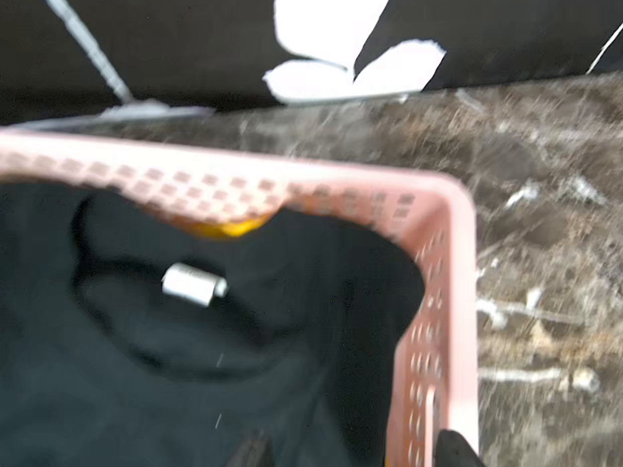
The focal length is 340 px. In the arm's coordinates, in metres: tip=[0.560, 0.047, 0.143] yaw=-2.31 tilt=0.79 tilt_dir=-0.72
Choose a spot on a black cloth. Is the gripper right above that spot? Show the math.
Black cloth: at (70, 396)
Where the gripper would land: (353, 405)
Error right in the picture ≈ -0.142 m
Error up in the picture ≈ 0.004 m
Picture right, in the arm's axes = (cos(yaw), sin(yaw)) = (cos(-2.31), sin(-2.31)) = (-0.674, -0.739)
Picture up, in the arm's axes = (-sin(yaw), cos(yaw)) = (0.739, -0.674)
Move = error right × picture right + error up × picture up = -0.142 × (-0.674, -0.739) + 0.004 × (0.739, -0.674) = (0.099, 0.102) m
Goal = tip + move = (0.560, 0.047) + (0.099, 0.102) = (0.659, 0.149) m
Length of the move = √(0.099² + 0.102²) = 0.142 m
Lined up (within 0.02 m)? 0.142 ≥ 0.02, so no
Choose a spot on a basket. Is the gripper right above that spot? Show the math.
Basket: at (218, 186)
Where the gripper would land: (353, 405)
Error right in the picture ≈ -0.072 m
Error up in the picture ≈ 0.102 m
Picture right, in the arm's axes = (cos(yaw), sin(yaw)) = (cos(-2.31), sin(-2.31)) = (-0.674, -0.739)
Picture up, in the arm's axes = (-sin(yaw), cos(yaw)) = (0.739, -0.674)
Move = error right × picture right + error up × picture up = -0.072 × (-0.674, -0.739) + 0.102 × (0.739, -0.674) = (0.124, -0.016) m
Goal = tip + move = (0.560, 0.047) + (0.124, -0.016) = (0.684, 0.031) m
Length of the move = √(0.124² + (-0.016)²) = 0.125 m
Lined up (within 0.02 m)? 0.125 ≥ 0.02, so no
